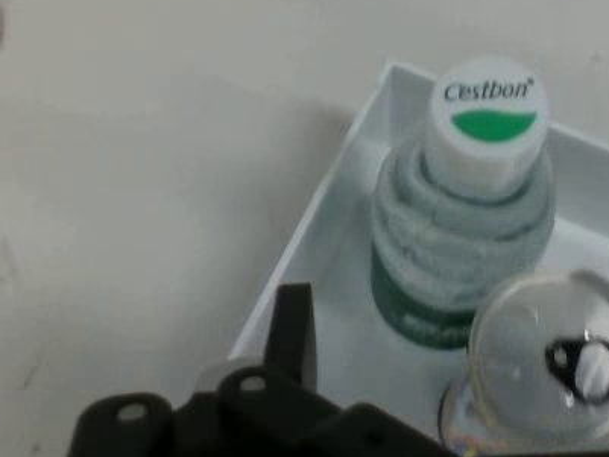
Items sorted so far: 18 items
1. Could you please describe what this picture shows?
A white tray on a pale surface holds a capped bottle and a clear-topped container with a ring pull, with a black gripper at the bottom edge.
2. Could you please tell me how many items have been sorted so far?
18 items
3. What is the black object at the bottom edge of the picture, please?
It is part of the robot's gripper.
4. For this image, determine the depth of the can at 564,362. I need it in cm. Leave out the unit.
24.8
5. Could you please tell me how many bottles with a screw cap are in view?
There is one bottle with a screw cap.
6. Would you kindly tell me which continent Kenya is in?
Africa
